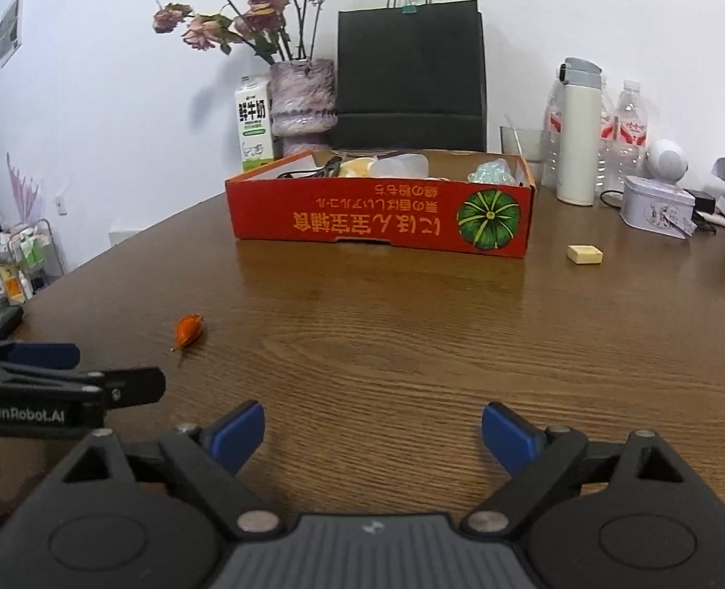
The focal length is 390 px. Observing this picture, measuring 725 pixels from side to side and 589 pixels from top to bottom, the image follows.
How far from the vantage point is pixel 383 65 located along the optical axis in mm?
565

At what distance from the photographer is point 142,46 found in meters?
0.80

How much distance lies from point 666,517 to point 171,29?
2.882ft

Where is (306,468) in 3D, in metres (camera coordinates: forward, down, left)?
(0.158, 0.076, 0.025)

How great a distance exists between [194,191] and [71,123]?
0.69 m

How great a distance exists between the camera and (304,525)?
0.05m

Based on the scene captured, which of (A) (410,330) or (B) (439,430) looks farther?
(A) (410,330)

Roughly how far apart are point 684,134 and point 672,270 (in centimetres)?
41.2

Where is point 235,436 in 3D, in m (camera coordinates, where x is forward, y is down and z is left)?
(0.108, 0.042, 0.039)

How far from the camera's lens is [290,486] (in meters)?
0.15

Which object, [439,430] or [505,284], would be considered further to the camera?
[505,284]

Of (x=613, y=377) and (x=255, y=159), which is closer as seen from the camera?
(x=613, y=377)

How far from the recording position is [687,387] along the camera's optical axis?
0.562 ft

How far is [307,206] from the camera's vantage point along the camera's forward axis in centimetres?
38.3

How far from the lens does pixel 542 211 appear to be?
0.48 meters

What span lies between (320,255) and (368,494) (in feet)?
0.85

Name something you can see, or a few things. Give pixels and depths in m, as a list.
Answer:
- box (379, 219): 0.366 m
- pod (188, 332): 0.246 m

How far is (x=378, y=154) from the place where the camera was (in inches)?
21.79
